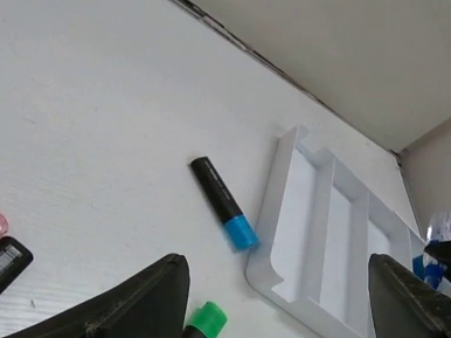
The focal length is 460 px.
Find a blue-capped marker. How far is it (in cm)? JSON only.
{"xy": [243, 238], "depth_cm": 46.4}
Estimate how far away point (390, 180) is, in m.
0.900
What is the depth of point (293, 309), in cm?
48.1
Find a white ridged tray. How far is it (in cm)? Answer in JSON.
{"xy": [321, 223], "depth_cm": 57.8}
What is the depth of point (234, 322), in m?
0.426
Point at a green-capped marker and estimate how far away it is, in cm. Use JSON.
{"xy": [205, 325], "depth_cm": 37.7}
